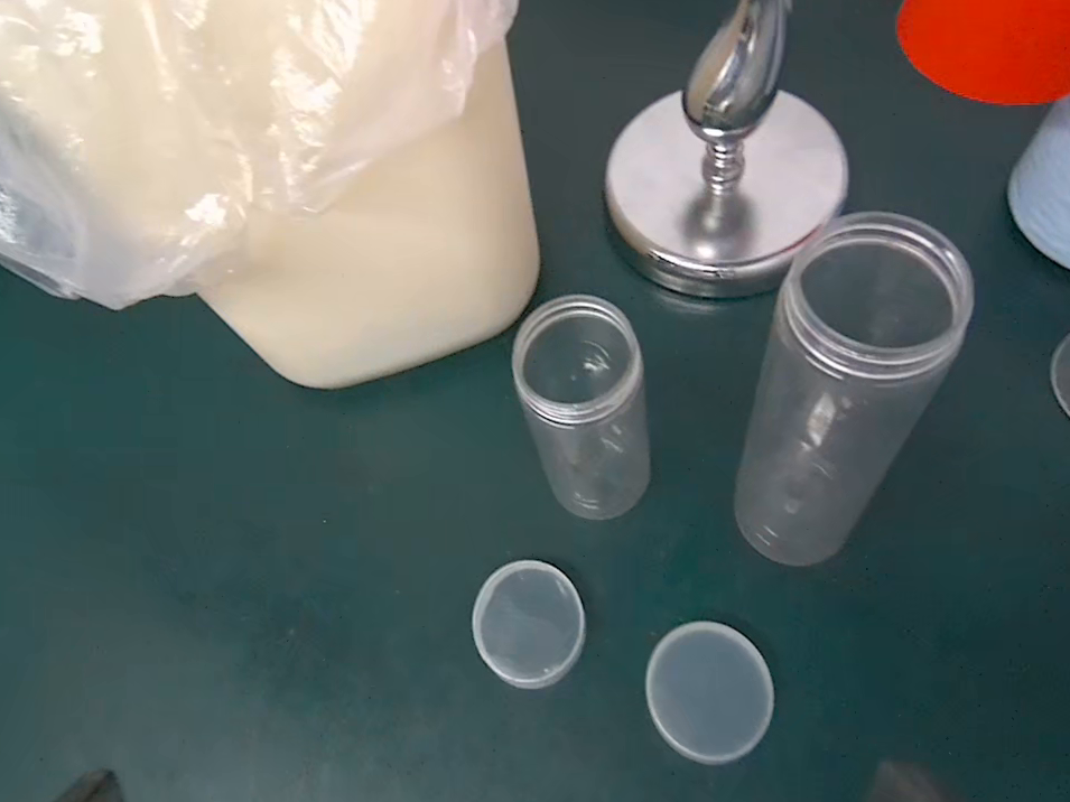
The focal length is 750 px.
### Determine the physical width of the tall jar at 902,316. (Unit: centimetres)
6 cm or so.

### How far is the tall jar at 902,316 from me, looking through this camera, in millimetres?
253 mm or so.

